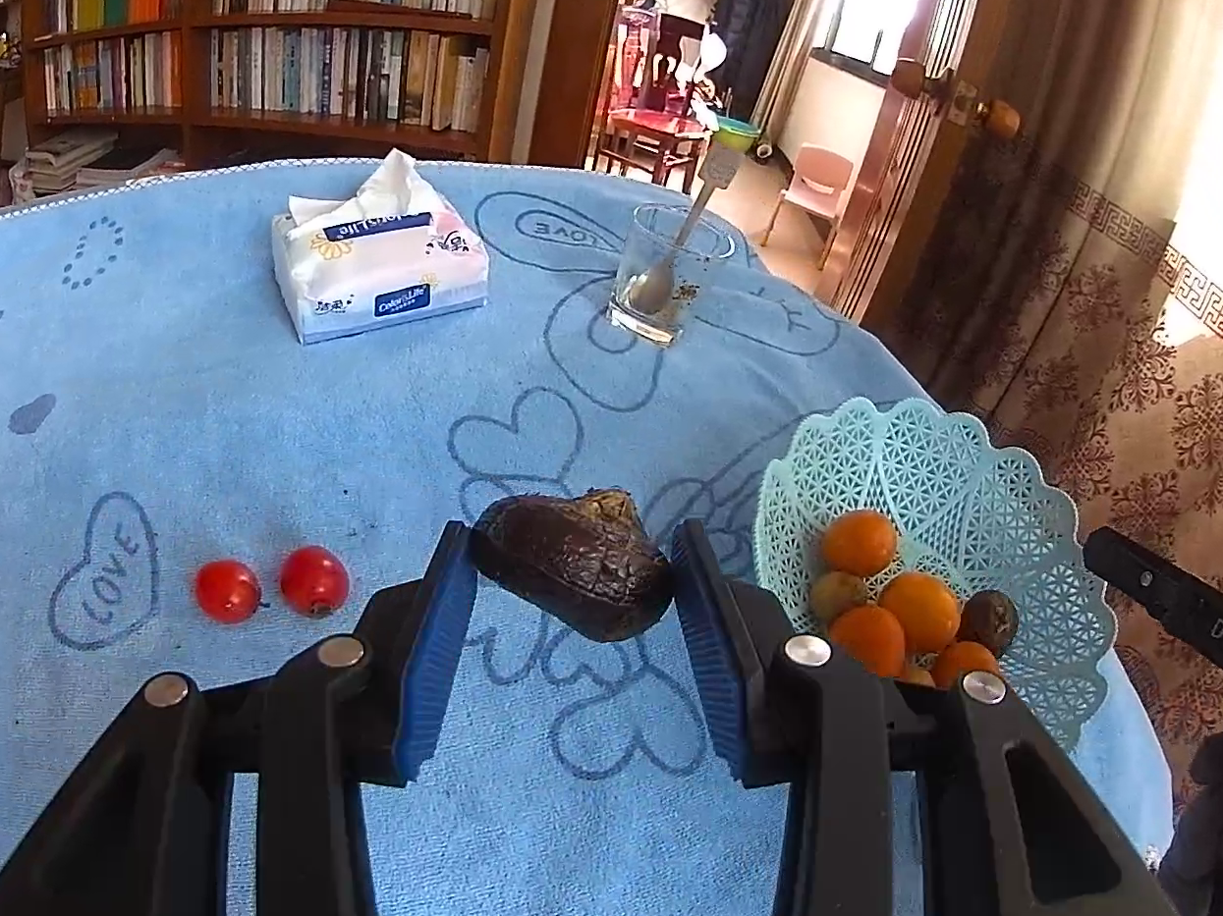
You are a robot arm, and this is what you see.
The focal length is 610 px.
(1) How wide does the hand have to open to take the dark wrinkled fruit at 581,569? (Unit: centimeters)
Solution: About 3.4 cm.
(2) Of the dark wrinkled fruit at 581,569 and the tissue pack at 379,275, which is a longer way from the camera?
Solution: The tissue pack.
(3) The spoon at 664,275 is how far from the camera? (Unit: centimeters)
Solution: About 37.8 cm.
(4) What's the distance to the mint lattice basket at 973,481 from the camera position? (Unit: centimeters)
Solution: About 29.2 cm.
